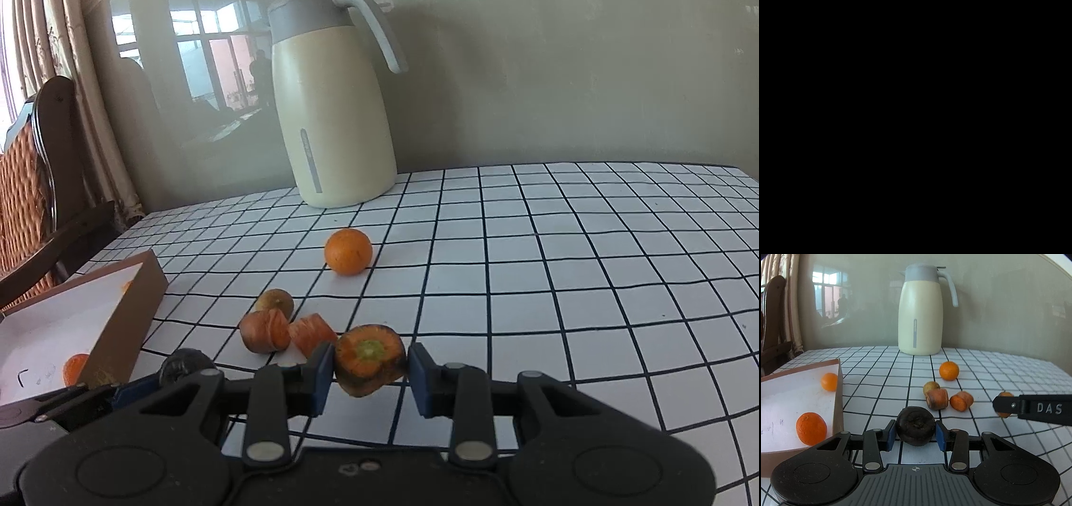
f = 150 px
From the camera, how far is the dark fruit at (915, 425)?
5.1 inches
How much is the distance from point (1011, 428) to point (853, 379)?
11.5 inches
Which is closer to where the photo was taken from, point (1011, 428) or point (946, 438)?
Point (946, 438)
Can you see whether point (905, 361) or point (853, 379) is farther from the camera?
Point (905, 361)
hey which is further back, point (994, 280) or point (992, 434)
Point (994, 280)
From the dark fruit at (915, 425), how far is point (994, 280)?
23.0 inches
